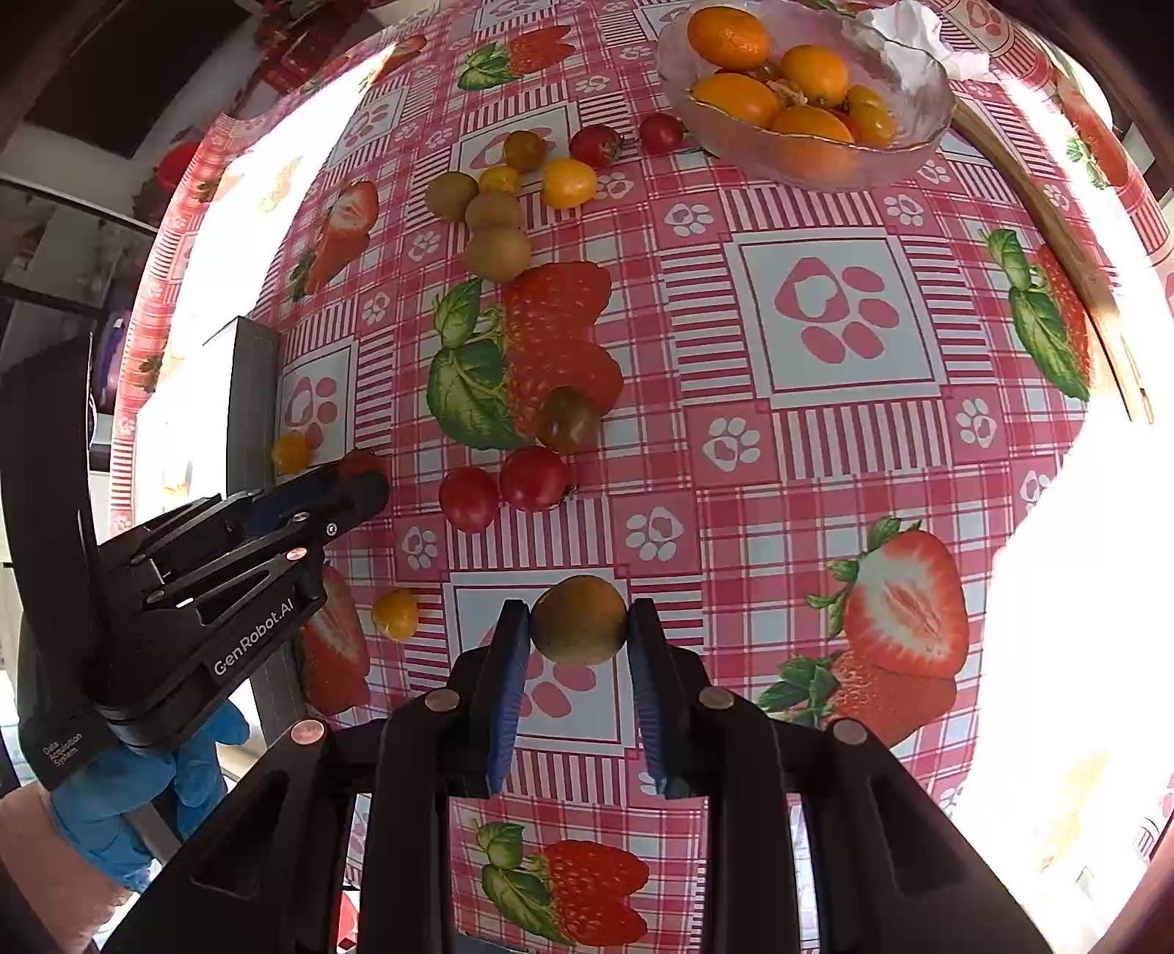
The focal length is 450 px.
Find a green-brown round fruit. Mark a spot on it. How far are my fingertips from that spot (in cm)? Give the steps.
Where the fingertips would meet: at (579, 625), depth: about 12.9 cm
Green-brown round fruit: at (580, 621), depth: about 11.1 cm
Ahead = object depth - fingertip depth = 11.1 - 12.9 = -1.8 cm
Right of the fingertips: about 0.0 cm
Down from the fingertips: about -0.6 cm
Distance = sqrt(ahead^2 + right^2 + down^2) = sqrt((-1.8)^2 + 0.0^2 + (-0.6)^2) = 1.9 cm
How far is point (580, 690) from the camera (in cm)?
15.6
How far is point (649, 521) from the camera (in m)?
0.151
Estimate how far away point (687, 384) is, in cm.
14.9
